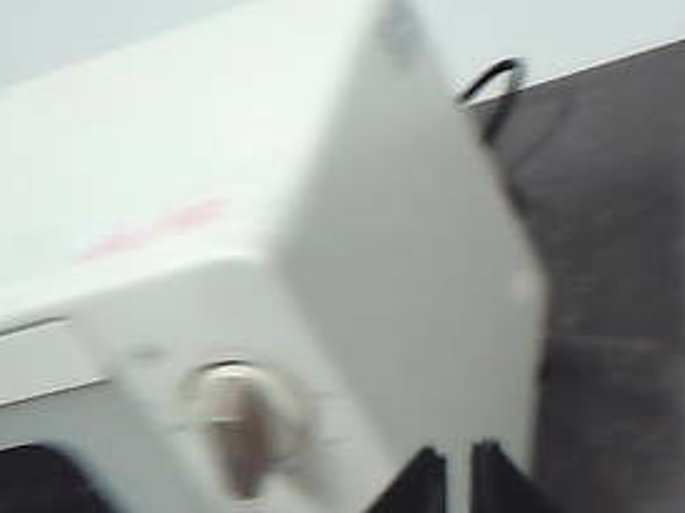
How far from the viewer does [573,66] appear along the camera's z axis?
29.39 inches

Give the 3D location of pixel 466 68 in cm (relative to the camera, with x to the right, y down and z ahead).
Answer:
(8.4, -12.8, 75.9)

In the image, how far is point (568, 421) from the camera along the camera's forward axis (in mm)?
486

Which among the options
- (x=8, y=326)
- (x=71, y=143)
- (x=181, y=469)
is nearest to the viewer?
(x=8, y=326)

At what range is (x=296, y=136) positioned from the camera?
1.113ft

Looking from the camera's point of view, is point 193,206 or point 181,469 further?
point 181,469

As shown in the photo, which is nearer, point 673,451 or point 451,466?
point 451,466

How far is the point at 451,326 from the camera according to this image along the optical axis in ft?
1.294

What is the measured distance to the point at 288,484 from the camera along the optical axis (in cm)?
34.0

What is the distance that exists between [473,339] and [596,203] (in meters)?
0.228

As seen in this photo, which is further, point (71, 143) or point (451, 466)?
point (71, 143)

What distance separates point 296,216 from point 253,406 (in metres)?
0.053

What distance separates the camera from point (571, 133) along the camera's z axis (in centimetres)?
69.0

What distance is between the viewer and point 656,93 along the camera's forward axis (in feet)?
2.246

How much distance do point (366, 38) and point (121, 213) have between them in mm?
106

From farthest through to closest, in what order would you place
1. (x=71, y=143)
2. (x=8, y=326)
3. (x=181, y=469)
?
(x=71, y=143) → (x=181, y=469) → (x=8, y=326)

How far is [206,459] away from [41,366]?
0.054 metres

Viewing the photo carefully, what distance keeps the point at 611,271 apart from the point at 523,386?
13.1 cm

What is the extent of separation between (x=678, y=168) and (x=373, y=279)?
31.9 cm

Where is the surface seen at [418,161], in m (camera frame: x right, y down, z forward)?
(0.027, -0.034, 0.405)

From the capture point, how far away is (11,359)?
0.335m

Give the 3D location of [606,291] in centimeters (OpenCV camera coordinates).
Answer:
(13.0, 1.8, 54.8)

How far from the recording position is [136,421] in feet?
1.121
